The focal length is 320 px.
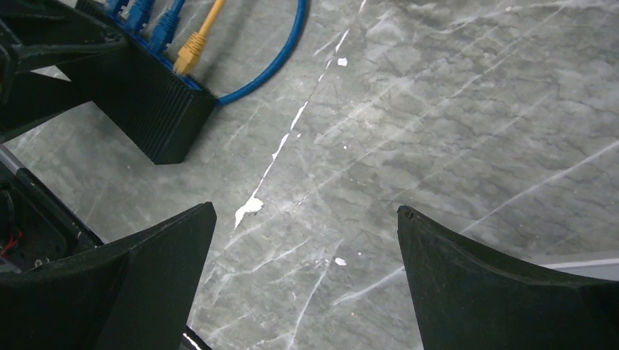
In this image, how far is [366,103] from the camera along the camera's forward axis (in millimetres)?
219

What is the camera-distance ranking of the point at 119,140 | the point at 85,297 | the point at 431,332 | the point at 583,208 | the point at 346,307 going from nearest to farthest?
the point at 85,297 → the point at 431,332 → the point at 583,208 → the point at 346,307 → the point at 119,140

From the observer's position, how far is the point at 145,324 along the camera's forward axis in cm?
9.2

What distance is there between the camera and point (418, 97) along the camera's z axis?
207 millimetres

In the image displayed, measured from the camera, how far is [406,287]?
212mm

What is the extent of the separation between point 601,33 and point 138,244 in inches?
9.74

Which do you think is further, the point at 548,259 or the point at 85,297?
the point at 548,259

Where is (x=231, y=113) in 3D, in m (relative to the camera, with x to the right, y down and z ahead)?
(-0.068, -0.049, 0.255)

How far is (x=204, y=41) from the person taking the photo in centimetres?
23.6

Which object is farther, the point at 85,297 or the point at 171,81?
the point at 171,81

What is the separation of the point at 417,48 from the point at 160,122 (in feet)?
0.629

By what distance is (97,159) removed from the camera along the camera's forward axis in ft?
1.005

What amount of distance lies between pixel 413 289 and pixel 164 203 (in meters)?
0.232

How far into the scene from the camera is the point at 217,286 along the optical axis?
263 mm

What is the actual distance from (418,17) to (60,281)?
0.224 m

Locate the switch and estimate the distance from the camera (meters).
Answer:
[156,109], 0.239 meters

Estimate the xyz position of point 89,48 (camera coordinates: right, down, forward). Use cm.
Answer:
(-15.2, -8.5, 21.1)

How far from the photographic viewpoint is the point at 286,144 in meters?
0.239
